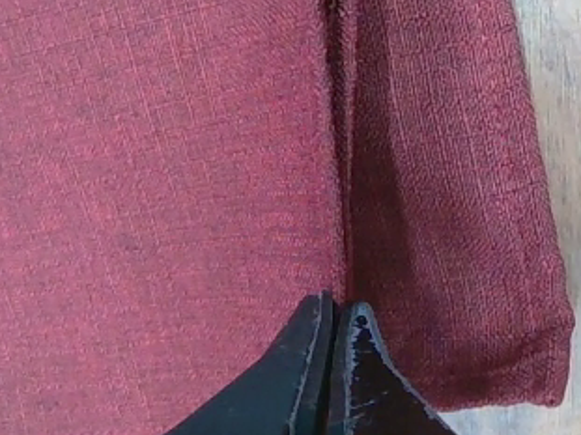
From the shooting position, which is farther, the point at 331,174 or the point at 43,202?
the point at 43,202

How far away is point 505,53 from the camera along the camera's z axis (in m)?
0.153

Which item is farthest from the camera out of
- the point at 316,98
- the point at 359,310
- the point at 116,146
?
the point at 116,146

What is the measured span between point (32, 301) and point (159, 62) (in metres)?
0.077

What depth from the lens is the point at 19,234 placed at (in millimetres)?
196

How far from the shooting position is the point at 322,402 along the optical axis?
0.312ft

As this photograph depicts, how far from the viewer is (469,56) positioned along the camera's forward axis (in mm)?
154

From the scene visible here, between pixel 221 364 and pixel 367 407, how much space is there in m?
0.100

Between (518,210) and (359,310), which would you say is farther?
(518,210)

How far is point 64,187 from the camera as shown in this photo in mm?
186

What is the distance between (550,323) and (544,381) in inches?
0.57

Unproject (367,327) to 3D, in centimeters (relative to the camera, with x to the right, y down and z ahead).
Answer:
(1.3, 1.9, 12.4)

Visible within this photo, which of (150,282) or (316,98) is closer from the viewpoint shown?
(316,98)

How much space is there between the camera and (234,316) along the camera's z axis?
179mm

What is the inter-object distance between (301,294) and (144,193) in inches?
1.75

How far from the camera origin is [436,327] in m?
0.174

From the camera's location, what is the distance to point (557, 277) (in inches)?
6.47

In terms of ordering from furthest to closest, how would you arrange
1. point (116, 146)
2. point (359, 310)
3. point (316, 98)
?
point (116, 146)
point (316, 98)
point (359, 310)

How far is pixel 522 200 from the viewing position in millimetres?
160

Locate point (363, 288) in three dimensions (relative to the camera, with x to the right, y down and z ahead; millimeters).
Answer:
(18, 17, 174)

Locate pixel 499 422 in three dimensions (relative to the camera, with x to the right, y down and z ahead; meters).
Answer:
(0.054, 0.053, 0.185)

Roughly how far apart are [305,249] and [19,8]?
8.8 centimetres

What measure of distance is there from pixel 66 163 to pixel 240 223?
0.047m
